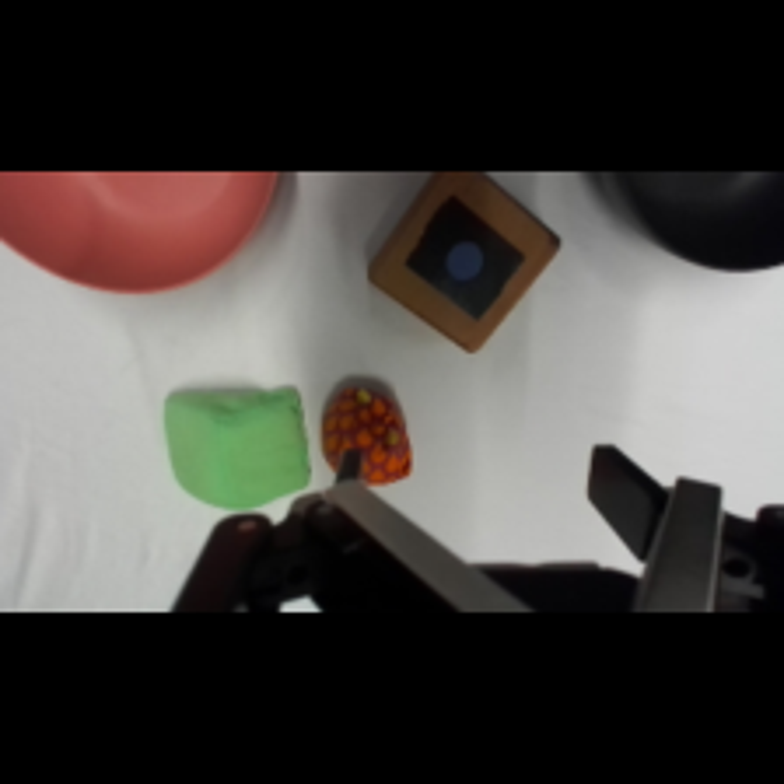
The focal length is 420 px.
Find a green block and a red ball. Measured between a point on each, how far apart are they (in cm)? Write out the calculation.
Green block: at (239, 446), depth ≈ 29.3 cm
Red ball: at (365, 432), depth ≈ 28.9 cm
Gap across the image ≈ 8.8 cm
Depth gap = 29.3 - 28.9 = 0.4 cm
Distance = √(gap across the image² + depth gap²) = √(8.8² + 0.4²) = 8.8 cm
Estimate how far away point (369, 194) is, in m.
0.278
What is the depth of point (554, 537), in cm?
37.8
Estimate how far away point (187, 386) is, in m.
0.317
